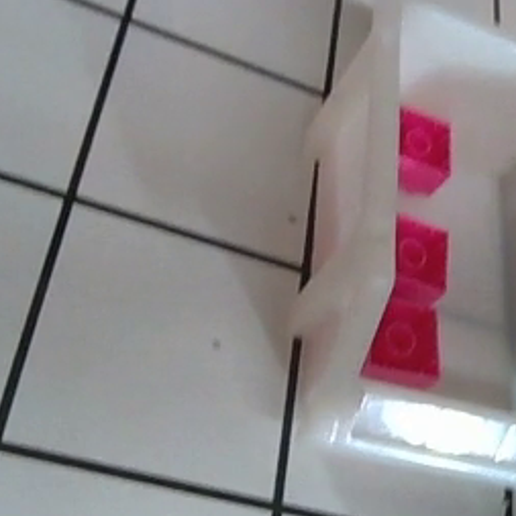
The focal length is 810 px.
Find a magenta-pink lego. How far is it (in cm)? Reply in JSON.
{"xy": [425, 133], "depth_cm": 37.2}
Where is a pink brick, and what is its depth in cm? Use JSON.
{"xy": [421, 243], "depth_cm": 34.2}
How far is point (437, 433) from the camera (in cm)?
28.5
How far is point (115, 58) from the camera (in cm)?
35.0
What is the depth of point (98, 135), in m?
0.33
